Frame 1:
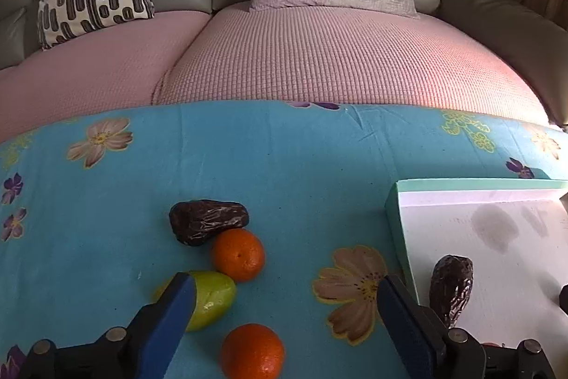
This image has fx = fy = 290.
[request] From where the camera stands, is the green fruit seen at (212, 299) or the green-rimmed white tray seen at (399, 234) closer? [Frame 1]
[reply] the green fruit
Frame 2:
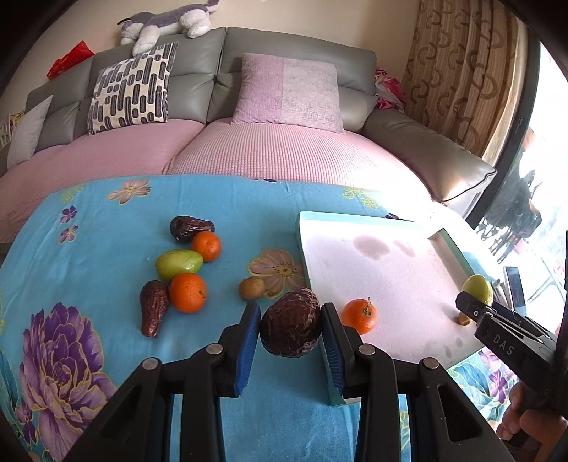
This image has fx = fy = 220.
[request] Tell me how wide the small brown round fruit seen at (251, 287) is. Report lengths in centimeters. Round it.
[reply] 3 centimeters
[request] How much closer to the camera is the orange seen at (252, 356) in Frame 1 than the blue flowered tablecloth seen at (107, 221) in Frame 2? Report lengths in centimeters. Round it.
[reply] 12 centimeters
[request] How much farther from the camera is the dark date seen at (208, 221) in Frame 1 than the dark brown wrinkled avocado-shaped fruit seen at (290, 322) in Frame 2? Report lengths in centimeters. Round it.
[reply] 8 centimeters
